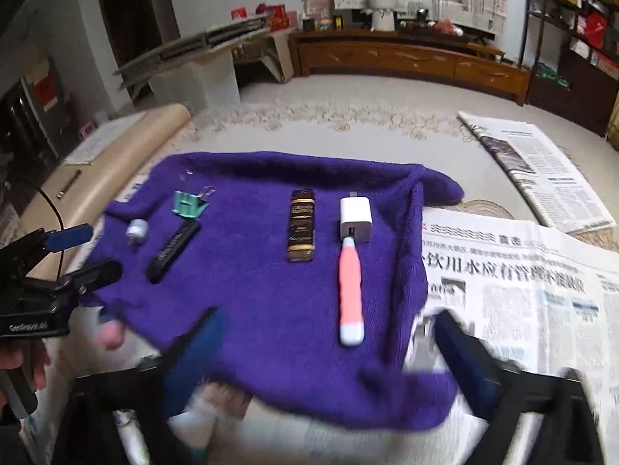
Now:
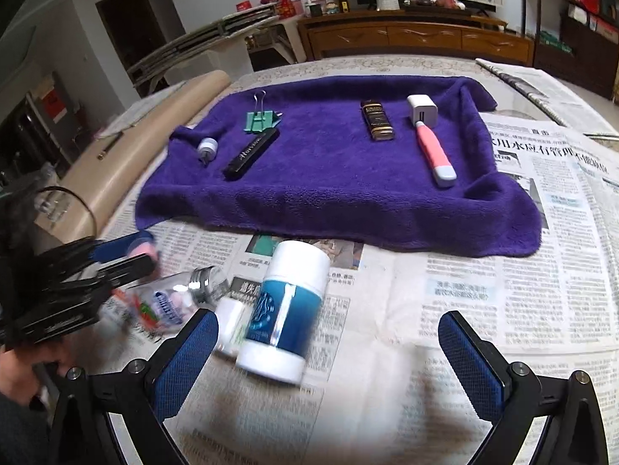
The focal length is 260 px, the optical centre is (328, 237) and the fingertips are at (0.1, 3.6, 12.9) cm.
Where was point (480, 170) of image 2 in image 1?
[396, 333]
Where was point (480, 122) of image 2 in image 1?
[416, 257]
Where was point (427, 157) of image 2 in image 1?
[339, 303]
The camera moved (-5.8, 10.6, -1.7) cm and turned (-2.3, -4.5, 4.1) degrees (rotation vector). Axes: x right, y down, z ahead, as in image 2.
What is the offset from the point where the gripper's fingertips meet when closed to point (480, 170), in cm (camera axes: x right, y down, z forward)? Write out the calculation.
In image 1: (396, 333)
Lens distortion: too large to triangulate
Depth by eye ≈ 16.2 cm
Right of the camera ≈ 11.2 cm
Down from the camera ≈ -4.9 cm
From the fingertips = (right, down, depth) − fingertips = (11.2, -4.9, 16.2) − (0.1, 3.6, 12.9) = (11.1, -8.5, 3.3) cm
Would the fingertips close on that exact spot? no
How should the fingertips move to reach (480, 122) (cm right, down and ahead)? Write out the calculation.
In image 1: (416, 257)
Lens distortion: too large to triangulate
Depth by eye ≈ 18.1 cm
Right of the camera ≈ 13.3 cm
Down from the camera ≈ -10.0 cm
From the fingertips = (right, down, depth) − fingertips = (13.3, -10.0, 18.1) − (0.1, 3.6, 12.9) = (13.2, -13.6, 5.2) cm
Would the fingertips close on that exact spot? no
